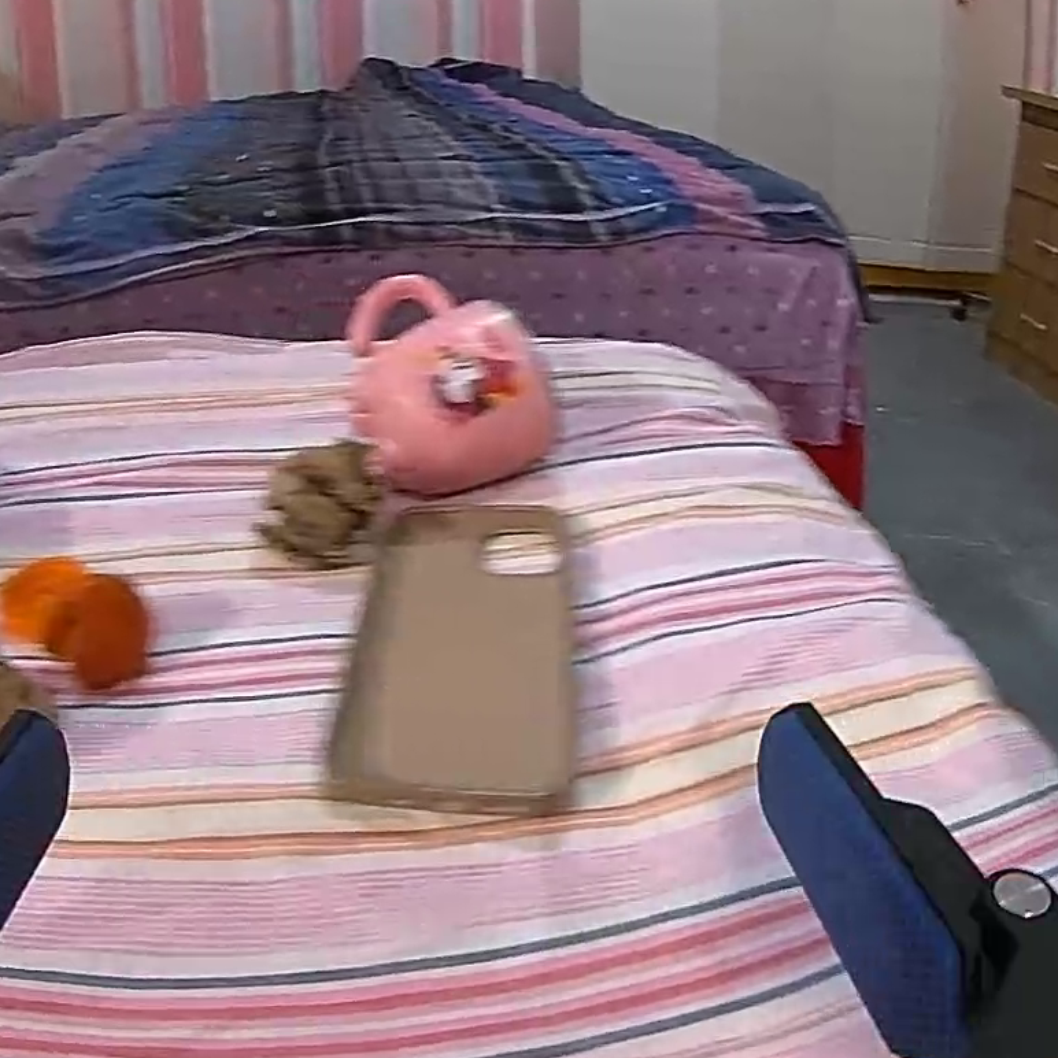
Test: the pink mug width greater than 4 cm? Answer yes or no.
yes
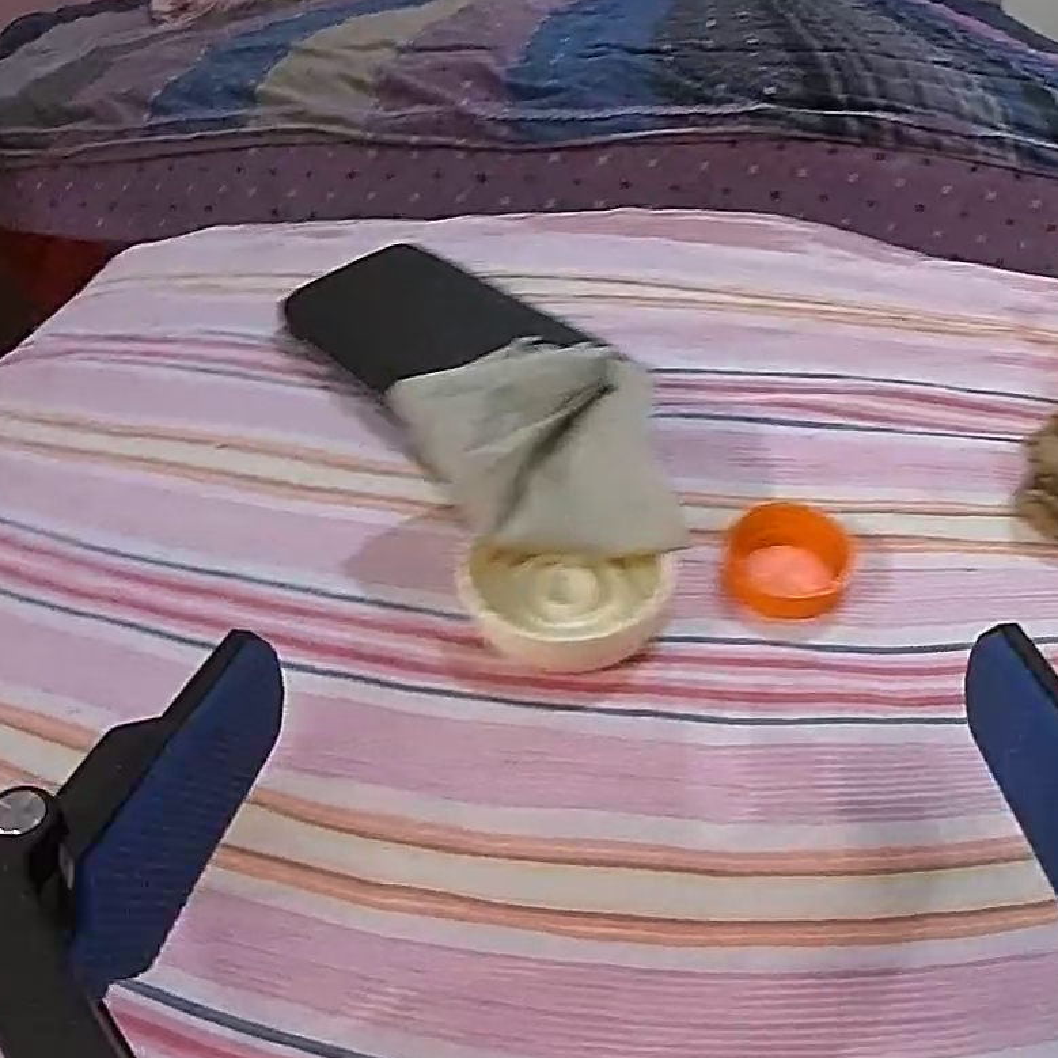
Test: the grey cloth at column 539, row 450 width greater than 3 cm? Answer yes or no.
yes
